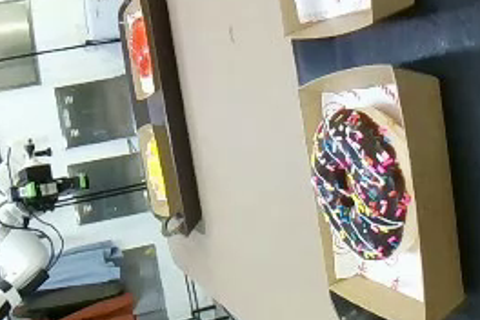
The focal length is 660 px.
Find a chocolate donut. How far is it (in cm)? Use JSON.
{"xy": [360, 188], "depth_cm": 37.8}
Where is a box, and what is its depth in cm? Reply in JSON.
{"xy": [420, 110], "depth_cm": 33.3}
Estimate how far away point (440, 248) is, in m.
0.344
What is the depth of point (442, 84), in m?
0.335
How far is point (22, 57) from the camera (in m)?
4.146
